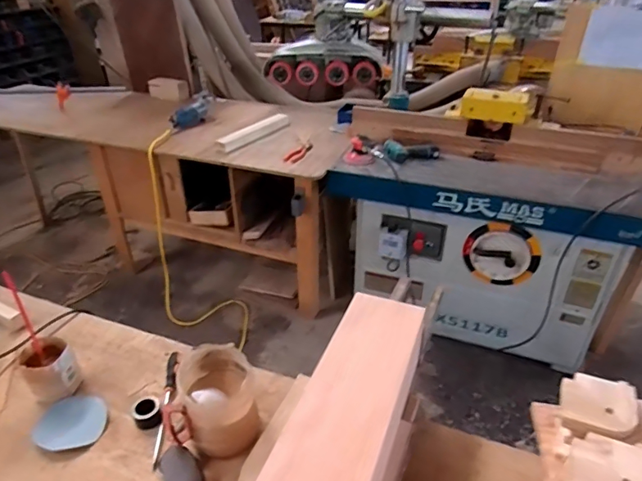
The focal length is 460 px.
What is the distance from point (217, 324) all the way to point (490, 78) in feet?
6.144

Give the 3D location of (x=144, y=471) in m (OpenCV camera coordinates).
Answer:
(-0.273, 0.357, 0.713)

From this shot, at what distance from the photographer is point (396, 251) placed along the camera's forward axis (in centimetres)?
168.7

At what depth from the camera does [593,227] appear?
54.09 inches

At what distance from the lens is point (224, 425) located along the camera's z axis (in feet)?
2.294

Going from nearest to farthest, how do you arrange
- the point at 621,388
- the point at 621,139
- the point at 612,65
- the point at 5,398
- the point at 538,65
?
1. the point at 621,388
2. the point at 5,398
3. the point at 621,139
4. the point at 612,65
5. the point at 538,65

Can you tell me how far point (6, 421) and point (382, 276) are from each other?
1.269 m

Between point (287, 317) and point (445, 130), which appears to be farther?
point (287, 317)

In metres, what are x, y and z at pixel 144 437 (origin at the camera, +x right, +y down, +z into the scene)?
(-0.290, 0.324, 0.758)

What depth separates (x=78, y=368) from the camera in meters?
0.839

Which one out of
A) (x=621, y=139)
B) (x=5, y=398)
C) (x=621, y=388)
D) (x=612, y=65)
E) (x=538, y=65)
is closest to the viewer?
(x=621, y=388)

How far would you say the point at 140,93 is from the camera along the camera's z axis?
2.345 meters

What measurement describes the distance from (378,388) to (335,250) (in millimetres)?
1402

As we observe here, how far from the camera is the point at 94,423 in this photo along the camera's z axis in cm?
76.9

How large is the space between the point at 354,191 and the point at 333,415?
118.1 cm

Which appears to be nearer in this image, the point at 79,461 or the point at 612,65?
the point at 79,461

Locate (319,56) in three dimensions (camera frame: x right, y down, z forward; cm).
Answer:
(-0.6, -85.0, 213.3)

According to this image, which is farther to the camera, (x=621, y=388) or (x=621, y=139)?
(x=621, y=139)

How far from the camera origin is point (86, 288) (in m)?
2.144

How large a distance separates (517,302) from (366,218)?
2.015 feet

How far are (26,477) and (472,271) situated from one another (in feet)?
4.623

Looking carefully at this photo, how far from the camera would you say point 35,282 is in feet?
7.015

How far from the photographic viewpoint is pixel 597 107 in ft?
5.644
